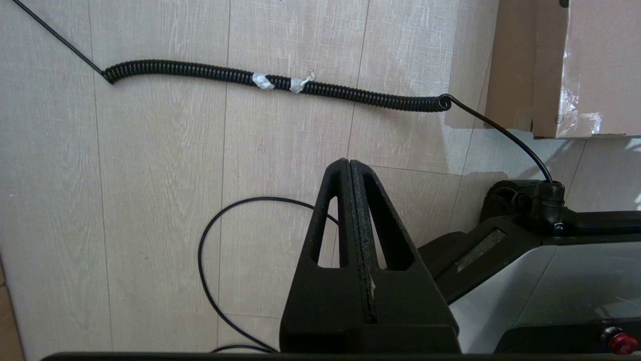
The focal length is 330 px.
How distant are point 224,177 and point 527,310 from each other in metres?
0.453

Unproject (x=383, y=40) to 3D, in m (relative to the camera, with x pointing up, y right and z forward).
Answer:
(0.215, 0.094, 0.482)

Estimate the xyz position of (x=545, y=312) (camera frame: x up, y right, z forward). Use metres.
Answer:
(-0.138, 0.242, 0.346)

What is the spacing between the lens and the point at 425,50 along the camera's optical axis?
488 mm

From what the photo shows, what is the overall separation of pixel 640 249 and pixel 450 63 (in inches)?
12.88

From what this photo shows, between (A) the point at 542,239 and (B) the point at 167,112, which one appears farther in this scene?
(B) the point at 167,112

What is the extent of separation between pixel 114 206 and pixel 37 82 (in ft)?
0.706

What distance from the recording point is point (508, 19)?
1.490 feet

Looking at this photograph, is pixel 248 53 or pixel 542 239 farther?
pixel 248 53

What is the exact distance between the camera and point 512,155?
53.8cm

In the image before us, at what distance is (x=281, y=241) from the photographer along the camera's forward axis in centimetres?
57.5

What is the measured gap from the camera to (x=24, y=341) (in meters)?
0.618

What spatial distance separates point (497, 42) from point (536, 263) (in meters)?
0.333

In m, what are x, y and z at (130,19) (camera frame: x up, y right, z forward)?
(0.238, -0.274, 0.463)

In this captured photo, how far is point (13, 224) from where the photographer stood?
547 mm

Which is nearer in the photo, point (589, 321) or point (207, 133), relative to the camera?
point (589, 321)

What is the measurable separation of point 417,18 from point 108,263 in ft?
2.155

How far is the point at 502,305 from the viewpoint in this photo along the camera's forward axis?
1.116 feet

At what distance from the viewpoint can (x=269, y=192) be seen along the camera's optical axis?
0.548 meters

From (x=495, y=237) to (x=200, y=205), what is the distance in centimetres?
44.3

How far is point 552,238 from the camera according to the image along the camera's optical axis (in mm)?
327
